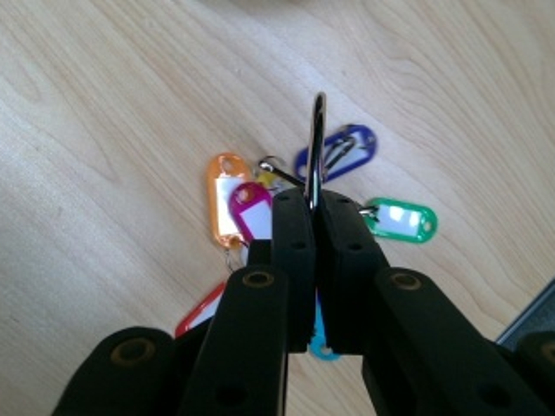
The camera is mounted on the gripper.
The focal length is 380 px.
From this vantage point, how far off is the spot at <97, 127>? A rough figure will do. Reply in plain English.
Answer: The spot at <97, 127> appears at a camera distance of 177 millimetres.
In this picture, how far from the camera is the spot at <94, 371>? A rough figure will do. Reply in plain English.
Answer: Measured from the camera, the spot at <94, 371> is 53 millimetres away.
Let me know the depth of the spot at <18, 63>. A rough figure will do. Reply in plain English.
Answer: The camera is separated from the spot at <18, 63> by 167 millimetres.
Is the spot at <507, 371> nearer the camera than the spot at <52, 370> is?
Answer: Yes
Compute the depth of the spot at <47, 248> in camera coordinates. A rough figure will do. Reply in plain English.
Answer: From the lens, the spot at <47, 248> is about 179 millimetres away.
Could you estimate how far the spot at <222, 248> is from the camera? A rough figure will do. Reply in plain English.
Answer: The z-distance from the camera to the spot at <222, 248> is 197 millimetres.
